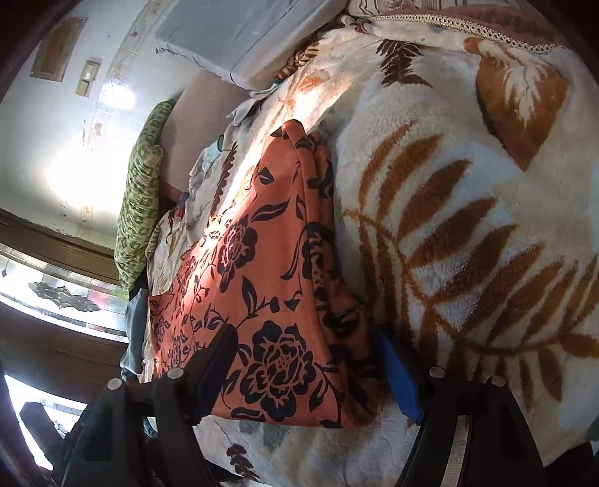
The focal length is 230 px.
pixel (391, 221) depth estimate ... 4 inches
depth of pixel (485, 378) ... 3 inches
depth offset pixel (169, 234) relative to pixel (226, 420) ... 19 inches
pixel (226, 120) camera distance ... 19 inches
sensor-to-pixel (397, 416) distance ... 4 inches
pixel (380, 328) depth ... 4 inches
